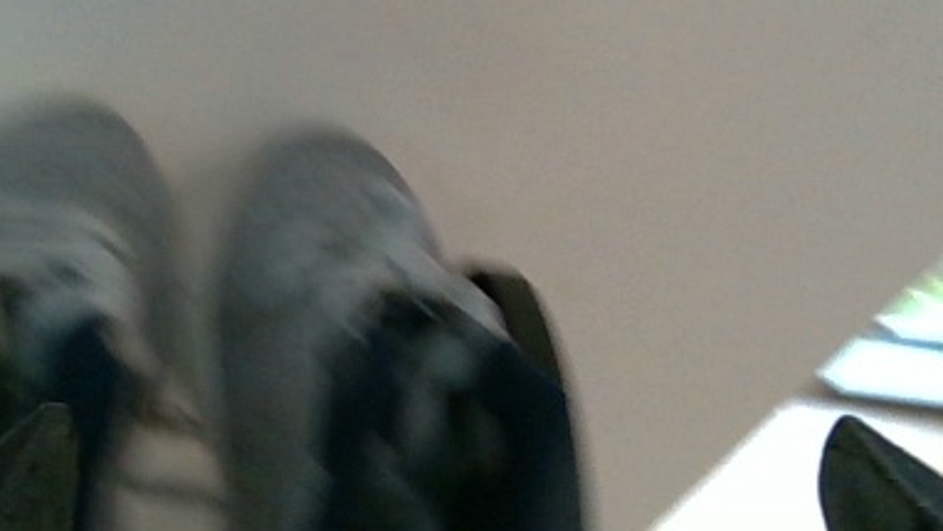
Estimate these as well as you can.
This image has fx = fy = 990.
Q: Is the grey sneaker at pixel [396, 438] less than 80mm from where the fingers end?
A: No.
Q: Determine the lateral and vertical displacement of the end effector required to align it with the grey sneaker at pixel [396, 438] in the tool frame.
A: 3mm to the left, then 85mm down.
